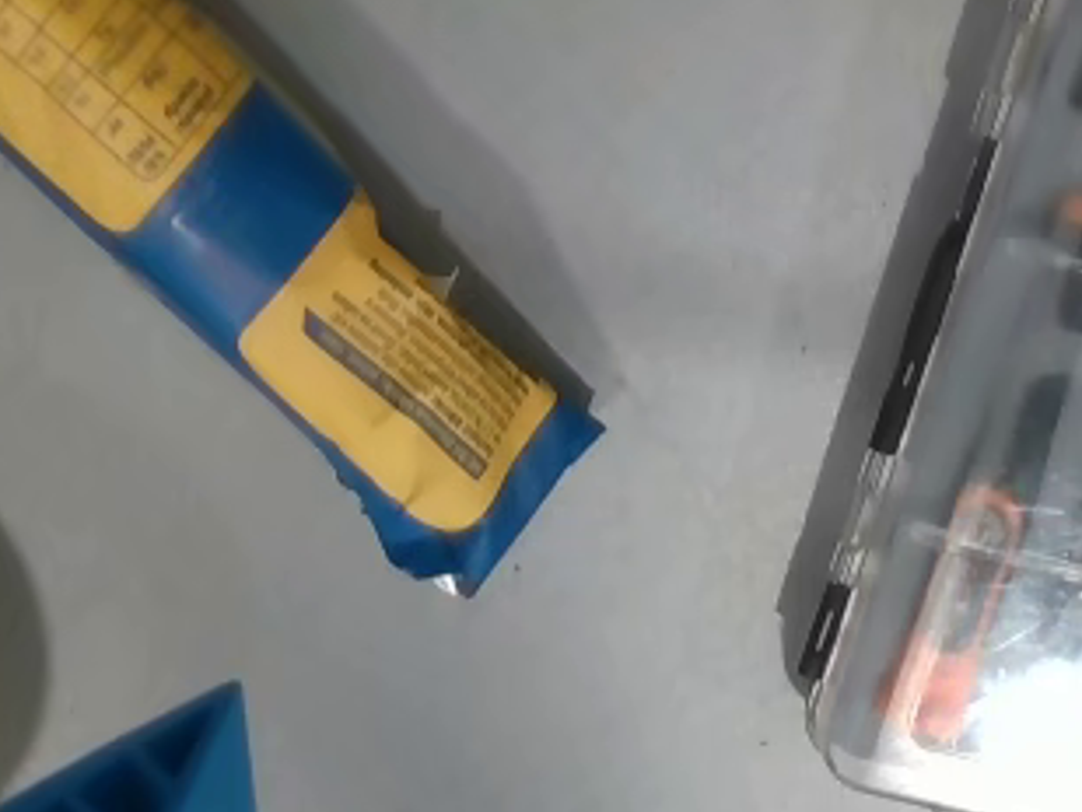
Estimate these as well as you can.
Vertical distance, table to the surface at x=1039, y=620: 18 mm.
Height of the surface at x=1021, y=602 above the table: 18 mm.
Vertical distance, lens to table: 359 mm.
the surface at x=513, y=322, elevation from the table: 0 mm.
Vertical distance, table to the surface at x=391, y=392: 27 mm.
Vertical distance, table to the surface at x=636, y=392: 0 mm.
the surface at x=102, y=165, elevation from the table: 29 mm.
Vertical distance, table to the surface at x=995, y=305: 15 mm.
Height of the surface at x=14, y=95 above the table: 28 mm.
